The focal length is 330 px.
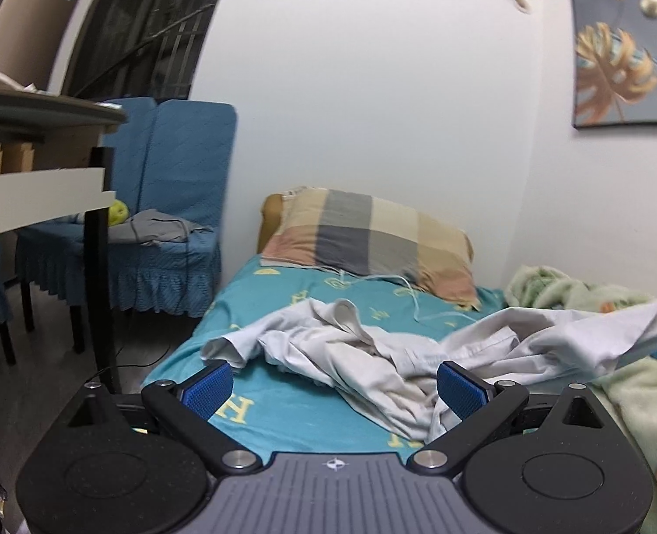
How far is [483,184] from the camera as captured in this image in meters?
1.298

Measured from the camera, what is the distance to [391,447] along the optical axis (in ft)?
1.074

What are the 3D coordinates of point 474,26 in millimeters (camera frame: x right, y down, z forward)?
(668, -1151, 1110)

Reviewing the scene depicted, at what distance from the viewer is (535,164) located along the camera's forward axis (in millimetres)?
1245

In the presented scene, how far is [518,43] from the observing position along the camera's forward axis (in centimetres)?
112.2

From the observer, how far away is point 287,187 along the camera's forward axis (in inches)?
50.82

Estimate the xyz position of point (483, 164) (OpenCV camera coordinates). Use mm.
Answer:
(678, -462, 1279)

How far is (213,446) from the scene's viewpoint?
0.205 feet

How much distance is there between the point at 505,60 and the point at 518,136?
15.45 inches

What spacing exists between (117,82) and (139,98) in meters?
0.386

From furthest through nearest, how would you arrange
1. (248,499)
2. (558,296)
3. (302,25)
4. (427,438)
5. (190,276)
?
(302,25) > (190,276) > (558,296) > (427,438) > (248,499)

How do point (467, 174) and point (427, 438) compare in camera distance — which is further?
point (467, 174)

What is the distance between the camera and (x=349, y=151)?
4.132ft

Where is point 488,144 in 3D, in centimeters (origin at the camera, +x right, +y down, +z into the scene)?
(70.3, -55.7, 125.8)

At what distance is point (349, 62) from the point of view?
3.833ft

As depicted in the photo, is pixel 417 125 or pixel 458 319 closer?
pixel 458 319

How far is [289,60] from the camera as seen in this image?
116.1cm

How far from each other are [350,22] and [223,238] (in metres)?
1.097

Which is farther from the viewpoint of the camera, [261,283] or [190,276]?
[190,276]

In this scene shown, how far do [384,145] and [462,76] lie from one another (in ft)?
1.675

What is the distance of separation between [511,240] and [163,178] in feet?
5.086

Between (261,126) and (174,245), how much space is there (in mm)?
636

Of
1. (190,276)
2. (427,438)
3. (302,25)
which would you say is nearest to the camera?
(427,438)
